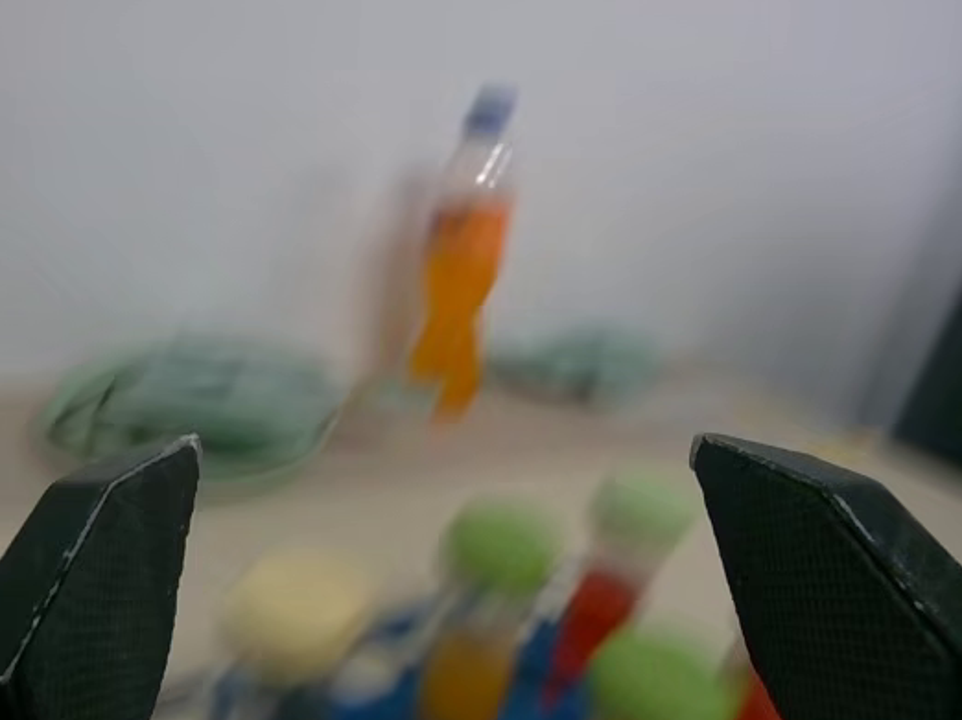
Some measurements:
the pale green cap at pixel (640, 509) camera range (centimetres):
25.9
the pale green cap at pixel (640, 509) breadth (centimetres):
3.3
